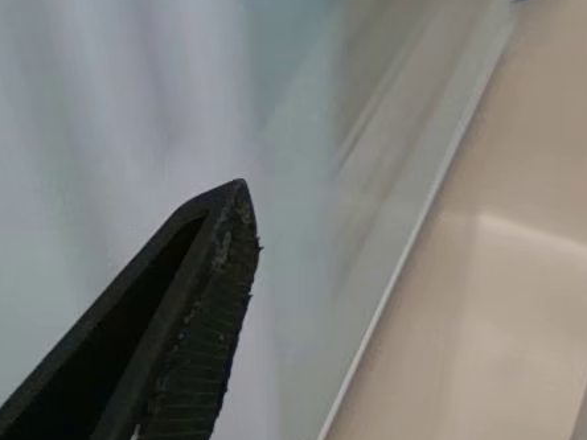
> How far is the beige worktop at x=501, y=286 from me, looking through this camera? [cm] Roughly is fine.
43 centimetres
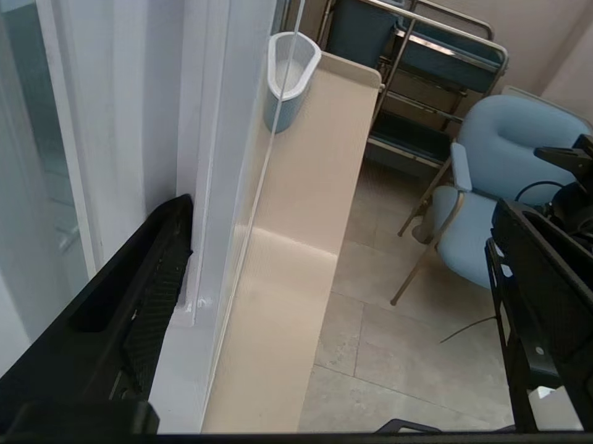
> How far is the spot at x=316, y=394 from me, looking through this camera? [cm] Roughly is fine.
130 centimetres
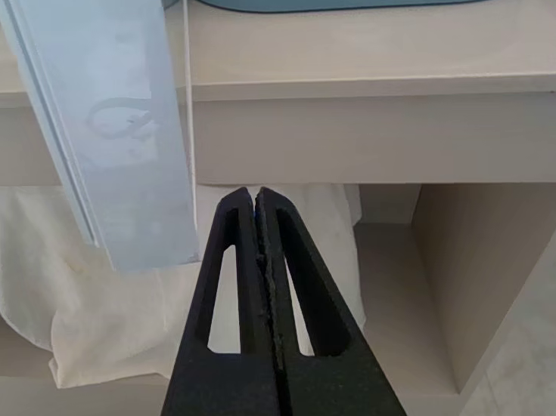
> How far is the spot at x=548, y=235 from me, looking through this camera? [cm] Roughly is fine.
51 centimetres
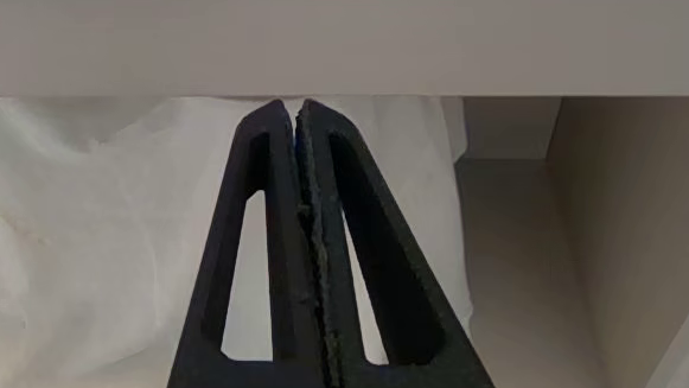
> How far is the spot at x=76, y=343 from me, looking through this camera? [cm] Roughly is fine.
70 centimetres
